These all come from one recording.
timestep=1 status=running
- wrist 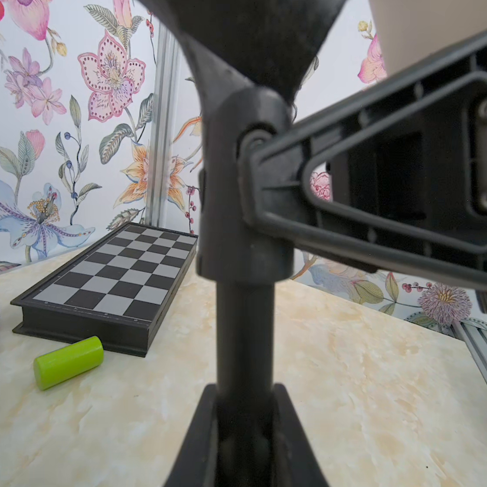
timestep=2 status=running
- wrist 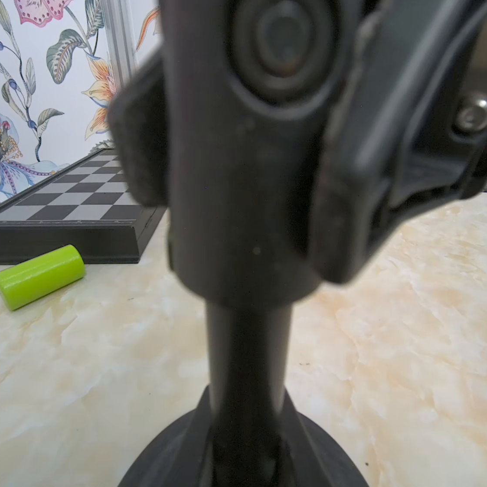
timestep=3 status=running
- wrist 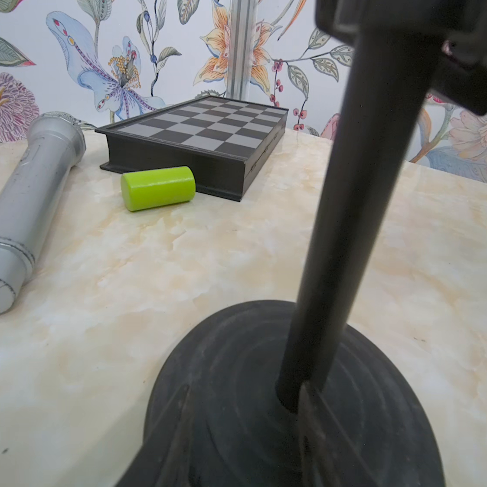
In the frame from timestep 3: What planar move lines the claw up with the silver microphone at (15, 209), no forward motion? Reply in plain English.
14.0 cm left and 2.2 cm up to line up with the silver microphone at (15, 209).
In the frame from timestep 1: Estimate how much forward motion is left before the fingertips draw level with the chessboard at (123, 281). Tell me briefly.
28.2 cm ahead.
